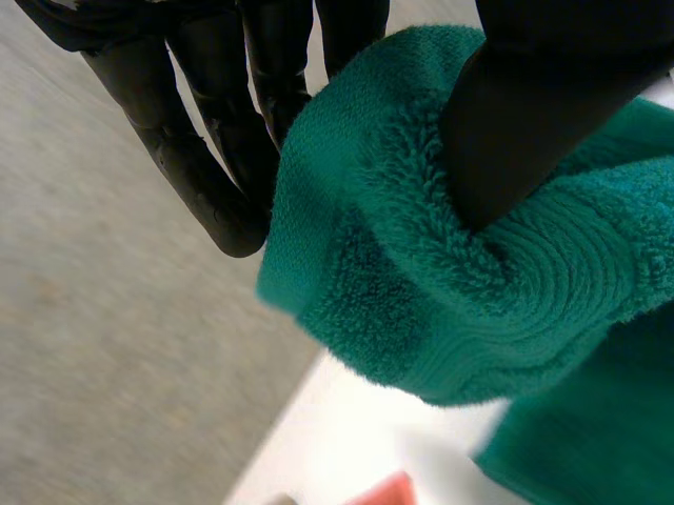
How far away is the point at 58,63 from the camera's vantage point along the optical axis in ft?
1.93

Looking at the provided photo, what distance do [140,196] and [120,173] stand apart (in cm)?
4.3

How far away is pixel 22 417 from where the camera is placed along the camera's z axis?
0.56m

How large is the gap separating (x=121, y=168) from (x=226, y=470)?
49.9 centimetres

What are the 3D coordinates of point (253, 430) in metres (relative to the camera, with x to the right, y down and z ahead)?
(-0.139, 0.288, 0.676)

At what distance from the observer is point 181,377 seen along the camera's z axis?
2.092ft

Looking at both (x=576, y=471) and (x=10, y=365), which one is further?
(x=10, y=365)

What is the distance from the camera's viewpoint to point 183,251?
2.115ft

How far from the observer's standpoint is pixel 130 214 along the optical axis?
0.62m

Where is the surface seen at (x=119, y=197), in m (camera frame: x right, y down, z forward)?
(-0.325, -0.088, 0.612)

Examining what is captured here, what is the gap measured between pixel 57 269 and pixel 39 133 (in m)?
0.19

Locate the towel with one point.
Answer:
[421,315]

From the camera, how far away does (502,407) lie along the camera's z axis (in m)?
0.35

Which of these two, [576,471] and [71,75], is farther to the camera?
[71,75]

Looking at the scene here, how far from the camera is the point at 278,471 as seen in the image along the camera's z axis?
1.893 ft

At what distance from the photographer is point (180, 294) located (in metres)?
0.64

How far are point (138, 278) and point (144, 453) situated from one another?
0.26m
